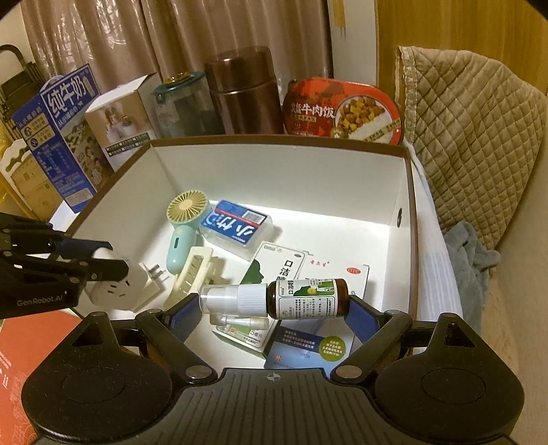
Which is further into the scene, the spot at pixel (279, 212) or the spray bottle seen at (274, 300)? the spot at pixel (279, 212)
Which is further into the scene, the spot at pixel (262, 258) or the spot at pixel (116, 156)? the spot at pixel (116, 156)
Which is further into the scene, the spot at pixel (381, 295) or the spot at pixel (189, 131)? the spot at pixel (189, 131)
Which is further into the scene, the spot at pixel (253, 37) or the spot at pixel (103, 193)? the spot at pixel (253, 37)
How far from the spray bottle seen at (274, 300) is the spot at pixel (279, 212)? 0.230 metres
